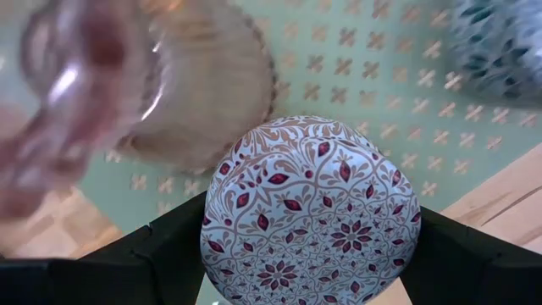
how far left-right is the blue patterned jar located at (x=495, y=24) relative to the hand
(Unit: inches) 2.1 in right.
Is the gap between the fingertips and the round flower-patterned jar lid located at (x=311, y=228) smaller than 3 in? Yes.
